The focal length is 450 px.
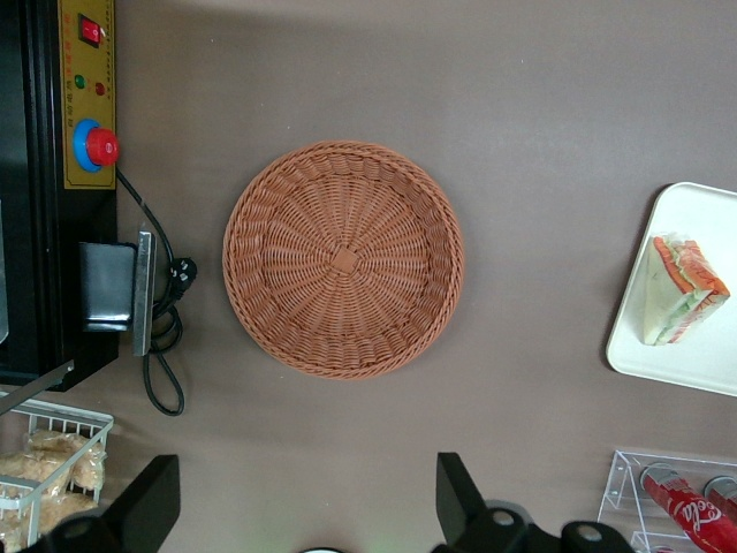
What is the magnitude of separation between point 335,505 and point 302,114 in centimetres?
55.3

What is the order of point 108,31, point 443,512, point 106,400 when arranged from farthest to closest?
1. point 106,400
2. point 108,31
3. point 443,512

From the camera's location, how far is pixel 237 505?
0.664 meters

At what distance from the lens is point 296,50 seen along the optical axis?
54.1 centimetres

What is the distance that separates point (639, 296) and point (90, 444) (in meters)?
0.759

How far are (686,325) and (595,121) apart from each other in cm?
27.7

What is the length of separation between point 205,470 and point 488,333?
17.96 inches

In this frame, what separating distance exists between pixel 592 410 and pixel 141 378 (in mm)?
641

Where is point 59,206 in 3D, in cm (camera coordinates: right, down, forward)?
(-33.2, -8.0, 47.2)

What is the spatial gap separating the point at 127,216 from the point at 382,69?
1.237 ft

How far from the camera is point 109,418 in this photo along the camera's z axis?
62.9cm

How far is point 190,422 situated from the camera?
0.638 meters

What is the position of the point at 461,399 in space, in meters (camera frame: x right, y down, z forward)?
(0.127, 0.165, 0.630)

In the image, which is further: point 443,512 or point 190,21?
point 190,21

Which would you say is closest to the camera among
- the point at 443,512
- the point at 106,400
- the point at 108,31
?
the point at 443,512

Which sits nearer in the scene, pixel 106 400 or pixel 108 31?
pixel 108 31

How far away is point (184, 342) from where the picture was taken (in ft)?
2.015

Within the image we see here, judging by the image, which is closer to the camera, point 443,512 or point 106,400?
point 443,512

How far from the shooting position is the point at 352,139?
56.1 centimetres

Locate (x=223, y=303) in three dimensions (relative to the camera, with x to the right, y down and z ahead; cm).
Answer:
(-19.9, 2.9, 60.3)

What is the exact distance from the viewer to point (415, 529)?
67.2cm

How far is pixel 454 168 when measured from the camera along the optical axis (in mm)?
568

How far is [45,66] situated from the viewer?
1.440 ft
